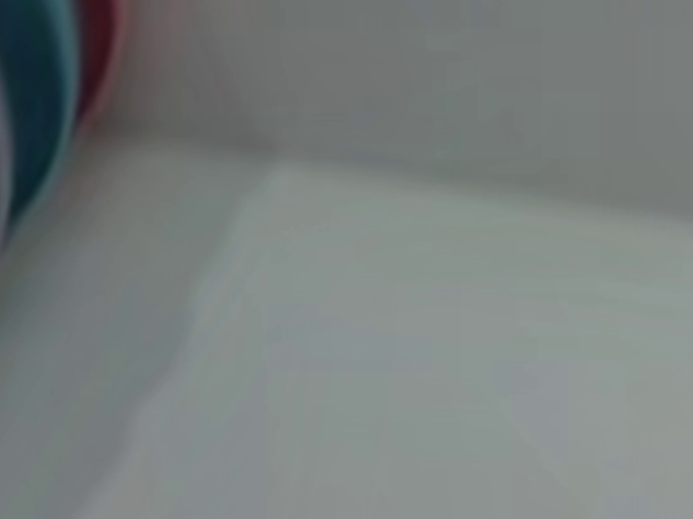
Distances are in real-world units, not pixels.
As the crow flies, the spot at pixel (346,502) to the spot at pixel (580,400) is 6 cm.
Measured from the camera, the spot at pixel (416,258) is 43 cm away.
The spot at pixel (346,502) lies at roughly 37 cm from the camera.
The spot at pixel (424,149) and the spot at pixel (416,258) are 3 cm apart.
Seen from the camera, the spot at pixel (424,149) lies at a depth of 44 cm.
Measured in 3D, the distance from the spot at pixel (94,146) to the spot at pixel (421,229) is 11 cm.
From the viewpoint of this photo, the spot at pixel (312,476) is 38 cm away.
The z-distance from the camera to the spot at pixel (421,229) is 44 cm.
